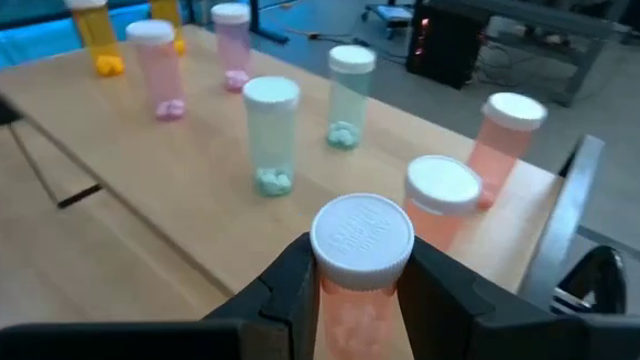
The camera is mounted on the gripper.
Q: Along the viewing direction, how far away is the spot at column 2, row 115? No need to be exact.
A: 0.50 meters.
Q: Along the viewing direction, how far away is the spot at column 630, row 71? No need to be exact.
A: 3.01 meters.
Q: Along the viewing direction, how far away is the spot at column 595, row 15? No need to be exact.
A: 2.35 meters.
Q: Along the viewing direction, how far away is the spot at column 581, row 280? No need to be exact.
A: 0.34 meters.
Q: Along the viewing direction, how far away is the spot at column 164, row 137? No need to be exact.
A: 0.24 meters.
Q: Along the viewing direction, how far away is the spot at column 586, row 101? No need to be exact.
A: 2.52 meters.
